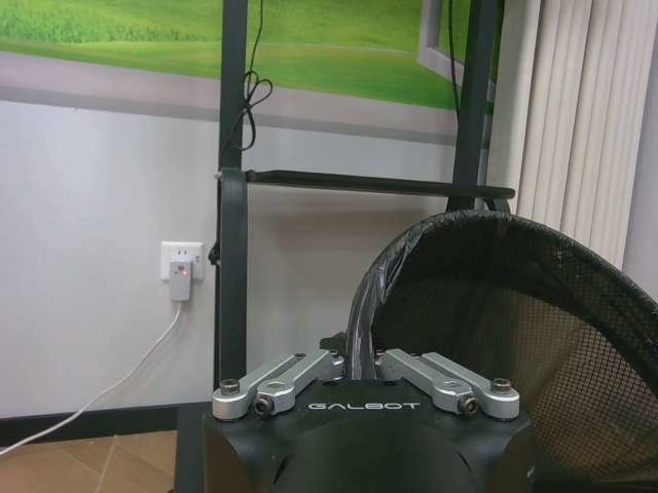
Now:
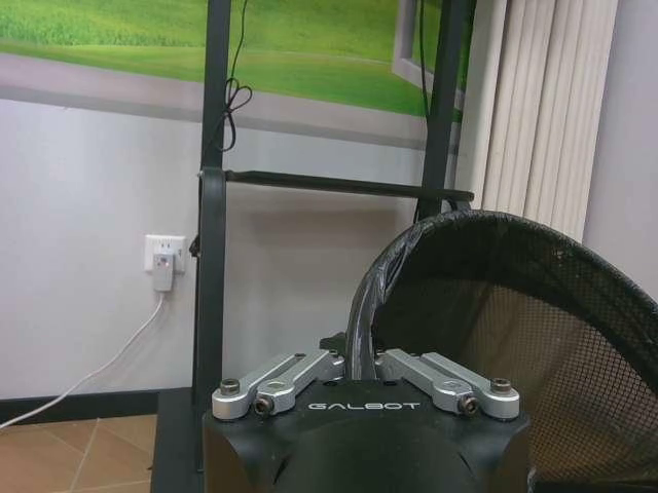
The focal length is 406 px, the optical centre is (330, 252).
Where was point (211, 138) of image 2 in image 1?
[229, 136]
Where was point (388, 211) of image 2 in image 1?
[415, 210]
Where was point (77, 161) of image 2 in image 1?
[89, 165]
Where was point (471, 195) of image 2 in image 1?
[510, 192]
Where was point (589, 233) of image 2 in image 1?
[634, 230]
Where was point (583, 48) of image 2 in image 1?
[627, 29]
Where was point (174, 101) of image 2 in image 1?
[189, 99]
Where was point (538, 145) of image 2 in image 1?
[578, 136]
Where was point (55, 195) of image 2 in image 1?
[66, 202]
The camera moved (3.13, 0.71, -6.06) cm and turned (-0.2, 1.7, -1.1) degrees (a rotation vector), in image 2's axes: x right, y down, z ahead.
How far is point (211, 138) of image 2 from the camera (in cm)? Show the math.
Match in image 1: (229, 136)
Lens distortion: small
Without the rotation = (229, 136) rotated by (0.2, -1.7, 1.1) degrees = (218, 132)
Shift in x = 218 - 211 = 7 px, too small to triangulate
Depth ≈ 78.4 cm
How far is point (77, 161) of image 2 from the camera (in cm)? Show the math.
Match in image 1: (89, 165)
Lens distortion: small
Without the rotation = (89, 165) rotated by (0.2, -1.7, 1.1) degrees = (74, 157)
Shift in y = 157 - 161 = -4 px, too small to triangulate
Depth ≈ 84.7 cm
